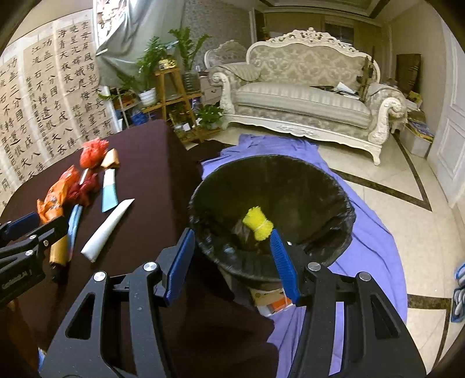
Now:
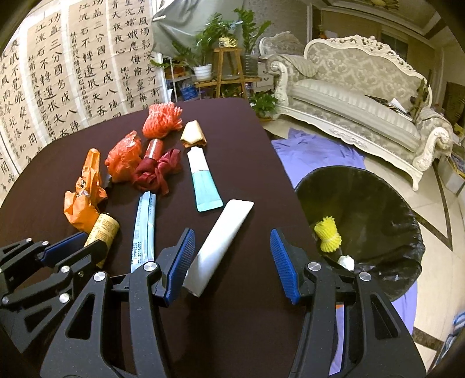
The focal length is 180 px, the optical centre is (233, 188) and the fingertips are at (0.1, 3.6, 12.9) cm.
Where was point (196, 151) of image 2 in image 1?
[109, 172]
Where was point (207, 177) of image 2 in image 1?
[112, 189]
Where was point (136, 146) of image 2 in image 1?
[72, 176]
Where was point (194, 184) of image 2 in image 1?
[103, 195]
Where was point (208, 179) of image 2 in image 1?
[112, 190]
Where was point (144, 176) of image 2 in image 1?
[73, 194]
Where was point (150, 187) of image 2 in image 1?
[77, 202]
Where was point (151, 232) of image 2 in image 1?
[74, 232]
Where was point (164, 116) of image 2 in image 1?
[92, 150]
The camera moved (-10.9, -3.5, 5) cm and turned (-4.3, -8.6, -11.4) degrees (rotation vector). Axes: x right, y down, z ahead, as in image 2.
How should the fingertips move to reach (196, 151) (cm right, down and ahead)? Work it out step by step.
In image 1: (109, 172)
Lens distortion: too large to triangulate
Depth by eye: about 21.2 cm
Right of the camera: about -4.6 cm
Down from the camera: about -4.5 cm
From the fingertips = (right, down, depth) - fingertips = (-4.6, -4.5, 21.2) - (0.1, 3.6, 12.9) = (-4.7, -8.1, 8.3) cm
Would the fingertips close on that exact spot? no
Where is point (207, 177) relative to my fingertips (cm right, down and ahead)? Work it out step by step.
In image 1: (112, 189)
Lens distortion: too large to triangulate
Depth by eye: about 18.3 cm
Right of the camera = (x - centre x) * depth / focal length = (207 - 233) * 18.3 / 180 = -2.6 cm
Down from the camera = (y - centre y) * depth / focal length = (177 - 188) * 18.3 / 180 = -1.1 cm
From the fingertips = (right, down, depth) - fingertips = (-2.6, -1.1, 18.3) - (0.1, 3.6, 12.9) = (-2.7, -4.7, 5.4) cm
Would the fingertips close on that exact spot? no
